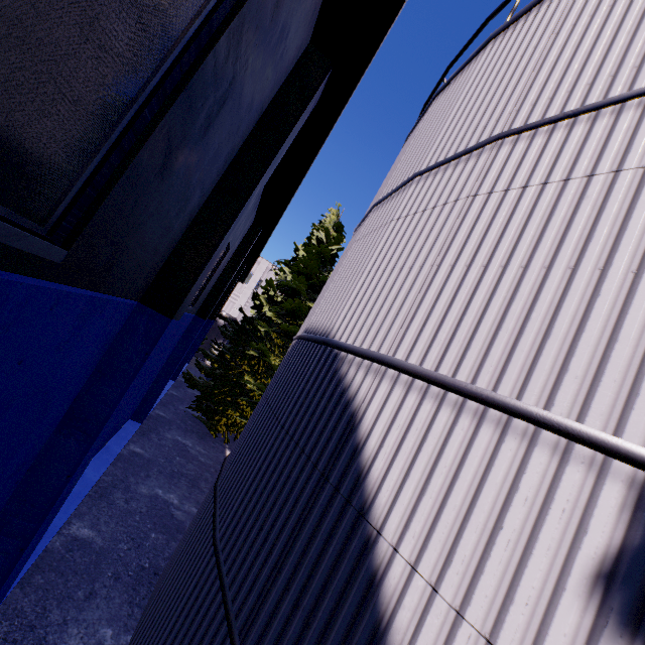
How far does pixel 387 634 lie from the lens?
7.40 ft

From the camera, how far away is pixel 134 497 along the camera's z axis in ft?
29.5

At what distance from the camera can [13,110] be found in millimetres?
1440

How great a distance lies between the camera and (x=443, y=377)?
2.88 m

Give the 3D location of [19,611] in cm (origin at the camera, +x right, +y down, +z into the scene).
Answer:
(-471, 449, 502)

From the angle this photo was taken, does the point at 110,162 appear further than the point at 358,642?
No

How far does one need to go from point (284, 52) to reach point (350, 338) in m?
3.93

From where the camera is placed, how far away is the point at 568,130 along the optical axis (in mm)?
3266

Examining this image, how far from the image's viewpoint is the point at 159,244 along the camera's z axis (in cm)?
400

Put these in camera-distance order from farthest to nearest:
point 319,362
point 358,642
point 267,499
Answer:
1. point 319,362
2. point 267,499
3. point 358,642

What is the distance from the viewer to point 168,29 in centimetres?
210

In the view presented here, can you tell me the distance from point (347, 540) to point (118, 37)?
384cm

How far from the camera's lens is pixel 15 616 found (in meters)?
4.93

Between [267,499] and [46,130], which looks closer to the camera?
[46,130]

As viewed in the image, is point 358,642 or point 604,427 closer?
point 604,427

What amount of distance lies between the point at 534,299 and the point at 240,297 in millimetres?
40589

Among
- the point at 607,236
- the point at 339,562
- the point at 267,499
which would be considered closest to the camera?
the point at 607,236

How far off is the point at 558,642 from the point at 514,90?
5.54 metres

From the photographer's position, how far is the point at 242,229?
40.2 ft

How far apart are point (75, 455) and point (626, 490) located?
5.73 meters

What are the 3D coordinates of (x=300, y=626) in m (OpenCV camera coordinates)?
(-0.18, 2.57, 2.72)

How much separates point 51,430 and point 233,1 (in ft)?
16.8

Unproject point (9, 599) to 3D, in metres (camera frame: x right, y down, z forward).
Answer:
(-4.95, 4.37, 5.10)
